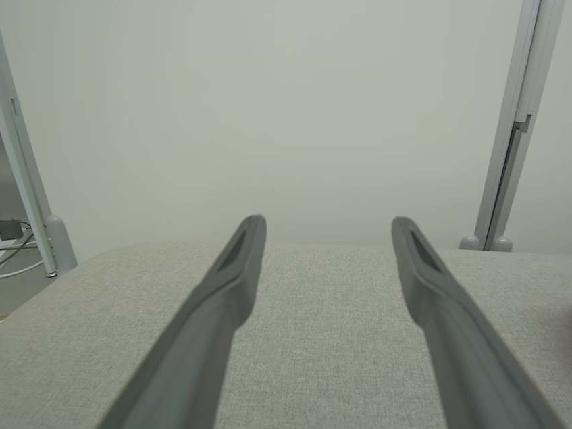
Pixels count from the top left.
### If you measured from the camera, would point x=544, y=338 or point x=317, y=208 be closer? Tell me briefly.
Point x=544, y=338, it seems.

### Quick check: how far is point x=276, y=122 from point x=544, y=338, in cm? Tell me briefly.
approx 55.0 cm

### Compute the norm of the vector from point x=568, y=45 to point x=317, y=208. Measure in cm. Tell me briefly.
Estimated: 55.3 cm.

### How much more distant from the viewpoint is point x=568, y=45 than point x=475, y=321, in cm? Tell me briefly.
That's about 41.9 cm.

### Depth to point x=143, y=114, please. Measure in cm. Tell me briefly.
About 70.3 cm.

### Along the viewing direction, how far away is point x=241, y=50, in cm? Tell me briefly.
About 61.2 cm.

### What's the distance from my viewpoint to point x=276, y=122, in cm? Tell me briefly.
It's roughly 65.5 cm from the lens.

